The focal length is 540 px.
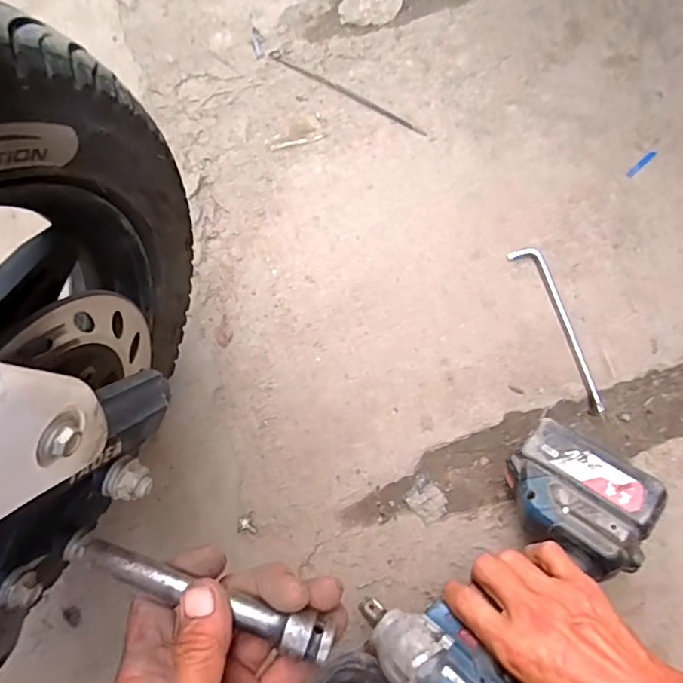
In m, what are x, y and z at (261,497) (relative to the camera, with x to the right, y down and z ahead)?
(-0.075, 0.145, 0.498)

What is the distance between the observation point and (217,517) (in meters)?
0.489

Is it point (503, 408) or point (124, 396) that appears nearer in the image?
point (124, 396)

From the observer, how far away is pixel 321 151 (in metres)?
0.572

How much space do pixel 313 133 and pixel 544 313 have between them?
305 mm

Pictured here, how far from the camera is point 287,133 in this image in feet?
1.854

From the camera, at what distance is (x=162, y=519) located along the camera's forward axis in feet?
1.580

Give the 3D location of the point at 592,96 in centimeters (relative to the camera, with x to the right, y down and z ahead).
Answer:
(27.2, -26.6, 58.2)

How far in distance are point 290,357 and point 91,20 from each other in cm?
44.5

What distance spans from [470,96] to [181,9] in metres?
0.343

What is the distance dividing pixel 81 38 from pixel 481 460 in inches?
24.47

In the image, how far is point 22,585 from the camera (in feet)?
0.739

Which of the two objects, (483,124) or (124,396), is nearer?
(124,396)

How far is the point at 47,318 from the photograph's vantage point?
253 mm

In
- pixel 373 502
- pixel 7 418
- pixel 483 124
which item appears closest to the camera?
pixel 7 418

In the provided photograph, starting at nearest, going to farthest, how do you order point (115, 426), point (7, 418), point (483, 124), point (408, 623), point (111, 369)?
point (7, 418) < point (115, 426) < point (111, 369) < point (408, 623) < point (483, 124)

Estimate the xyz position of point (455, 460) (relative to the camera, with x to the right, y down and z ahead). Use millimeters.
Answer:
(109, 114, 511)

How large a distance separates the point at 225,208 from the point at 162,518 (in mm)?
311

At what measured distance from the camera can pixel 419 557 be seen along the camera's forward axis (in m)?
0.490

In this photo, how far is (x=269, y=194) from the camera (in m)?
0.563

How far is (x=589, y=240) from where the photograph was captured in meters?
0.551

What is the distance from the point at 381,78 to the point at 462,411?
0.374m

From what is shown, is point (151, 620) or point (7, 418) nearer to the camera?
point (7, 418)
